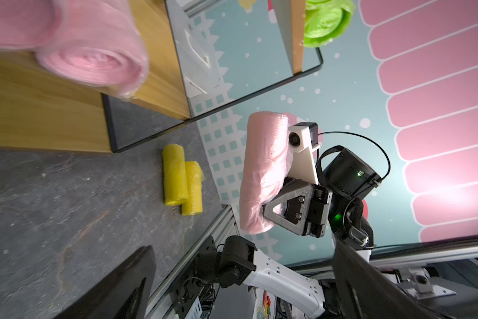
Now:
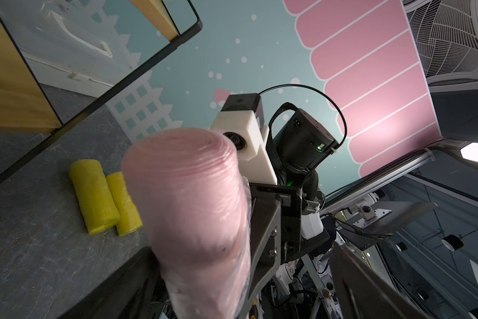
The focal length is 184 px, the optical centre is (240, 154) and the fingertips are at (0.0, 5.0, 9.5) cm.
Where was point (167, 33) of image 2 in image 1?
[295, 68]
